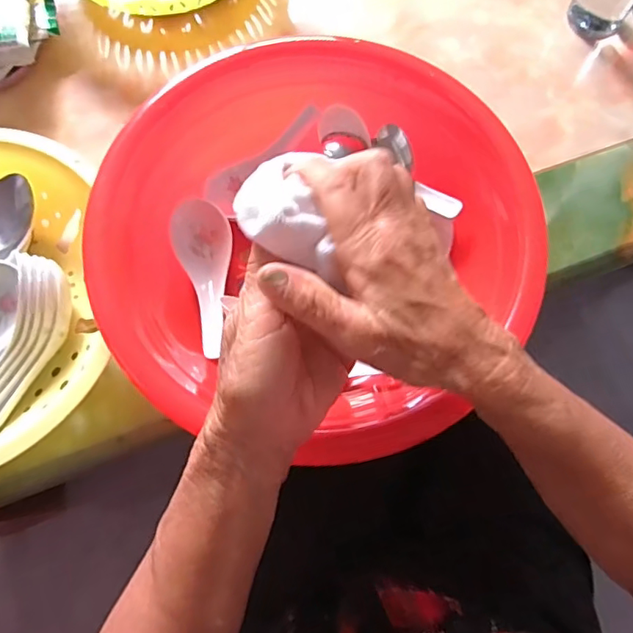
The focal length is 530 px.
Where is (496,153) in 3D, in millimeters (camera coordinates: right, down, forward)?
(130, -119, 366)

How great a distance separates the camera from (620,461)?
26.8 cm

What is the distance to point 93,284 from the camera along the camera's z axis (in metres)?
0.34

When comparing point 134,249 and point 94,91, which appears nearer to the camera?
point 134,249

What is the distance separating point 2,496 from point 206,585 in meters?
0.22

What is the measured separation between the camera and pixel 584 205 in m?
0.45

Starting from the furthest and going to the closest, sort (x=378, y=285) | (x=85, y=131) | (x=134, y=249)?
(x=85, y=131), (x=134, y=249), (x=378, y=285)

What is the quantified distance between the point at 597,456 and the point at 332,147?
0.30m

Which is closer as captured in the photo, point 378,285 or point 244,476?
point 378,285

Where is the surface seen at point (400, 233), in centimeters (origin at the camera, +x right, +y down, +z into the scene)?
(4.2, -4.2, 25.5)

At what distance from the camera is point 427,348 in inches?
9.56

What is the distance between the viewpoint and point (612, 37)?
1.635 ft

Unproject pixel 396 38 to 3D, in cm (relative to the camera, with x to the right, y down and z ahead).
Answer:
(8.3, -28.8, 51.2)

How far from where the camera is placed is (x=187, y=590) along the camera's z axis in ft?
0.89

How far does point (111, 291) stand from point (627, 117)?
475 mm

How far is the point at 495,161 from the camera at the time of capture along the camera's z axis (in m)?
0.37

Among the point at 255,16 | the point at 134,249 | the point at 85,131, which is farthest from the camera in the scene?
the point at 255,16

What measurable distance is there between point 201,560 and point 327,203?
184 millimetres

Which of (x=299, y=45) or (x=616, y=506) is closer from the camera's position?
(x=616, y=506)

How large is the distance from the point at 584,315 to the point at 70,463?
2.508ft

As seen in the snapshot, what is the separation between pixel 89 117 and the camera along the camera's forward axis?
0.47 metres

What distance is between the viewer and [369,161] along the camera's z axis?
0.26 meters

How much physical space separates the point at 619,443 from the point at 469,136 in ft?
0.76
